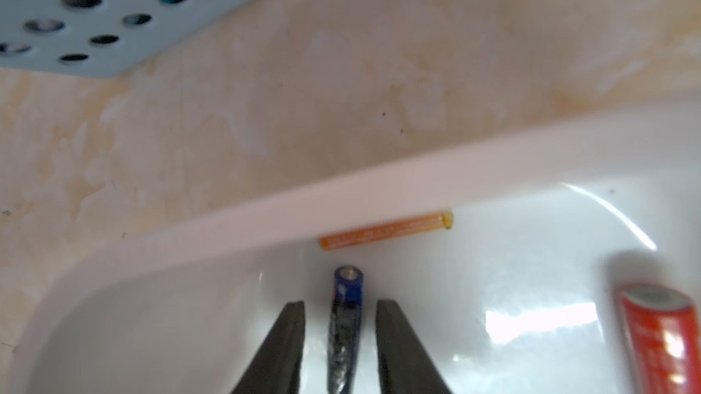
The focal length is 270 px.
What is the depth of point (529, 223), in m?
0.09
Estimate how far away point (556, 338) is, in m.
0.09
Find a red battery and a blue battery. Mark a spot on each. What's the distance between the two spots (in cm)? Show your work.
Red battery: pixel (662, 342), depth ≈ 7.2 cm
Blue battery: pixel (345, 326), depth ≈ 9.4 cm
Difference across the image ≈ 8.3 cm
Depth difference = 9.4 − 7.2 = 2.2 cm
Distance = √(difference across the image² + depth difference²) = √(8.3² + 2.2²) = 8.6 cm
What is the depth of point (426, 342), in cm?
9.7
